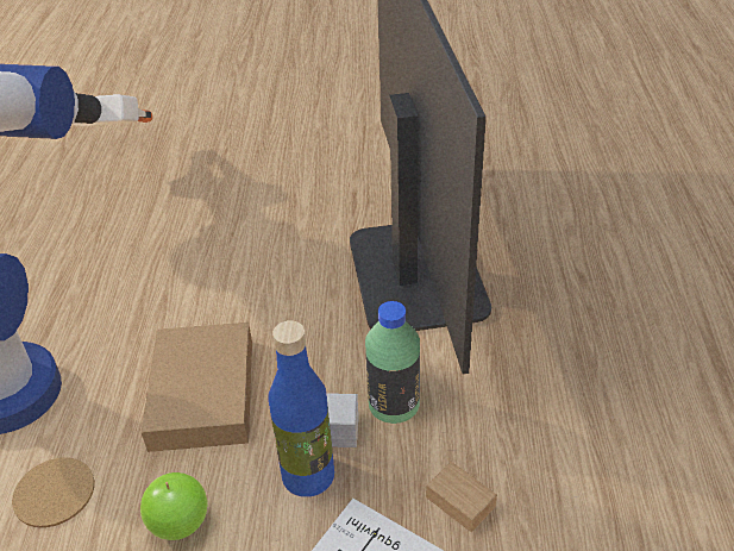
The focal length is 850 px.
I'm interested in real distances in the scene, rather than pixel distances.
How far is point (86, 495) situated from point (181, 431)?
0.122 m

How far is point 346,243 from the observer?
1265 millimetres

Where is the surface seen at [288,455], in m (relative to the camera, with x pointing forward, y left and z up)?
(0.897, 0.082, -0.189)

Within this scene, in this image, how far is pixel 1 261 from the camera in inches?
36.69

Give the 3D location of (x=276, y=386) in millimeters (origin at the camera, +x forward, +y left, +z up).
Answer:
(848, 90, -110)

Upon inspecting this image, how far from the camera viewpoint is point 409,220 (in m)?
1.103

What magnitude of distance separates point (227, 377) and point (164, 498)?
0.612ft

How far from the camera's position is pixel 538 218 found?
4.242 ft

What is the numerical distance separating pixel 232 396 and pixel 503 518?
339mm

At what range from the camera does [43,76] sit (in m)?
1.100

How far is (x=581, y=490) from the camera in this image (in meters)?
0.935

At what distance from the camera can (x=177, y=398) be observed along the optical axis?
100.5 cm

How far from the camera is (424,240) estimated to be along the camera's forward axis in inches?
42.67

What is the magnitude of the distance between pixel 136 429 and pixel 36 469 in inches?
4.60

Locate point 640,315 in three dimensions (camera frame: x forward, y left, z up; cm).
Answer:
(113.1, -36.7, -5.4)

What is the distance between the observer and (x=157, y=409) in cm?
99.3
